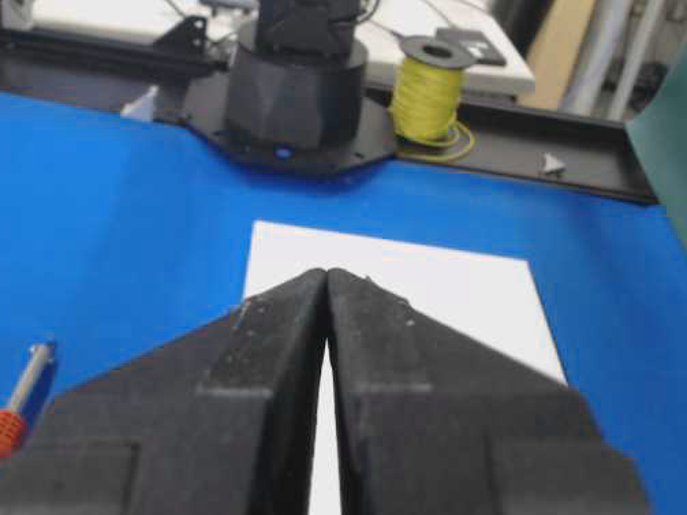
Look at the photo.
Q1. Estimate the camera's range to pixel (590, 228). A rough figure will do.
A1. 794 mm

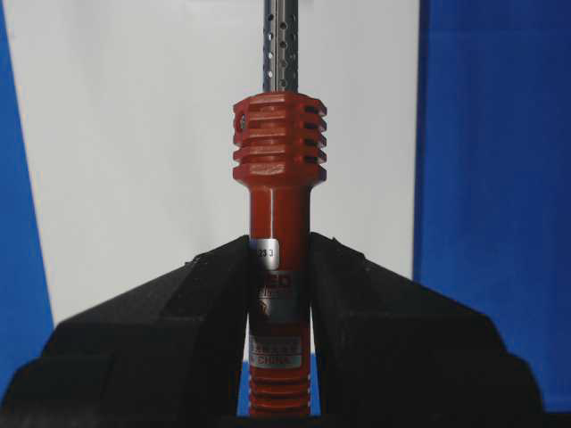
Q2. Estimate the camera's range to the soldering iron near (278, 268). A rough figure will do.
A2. 150 mm

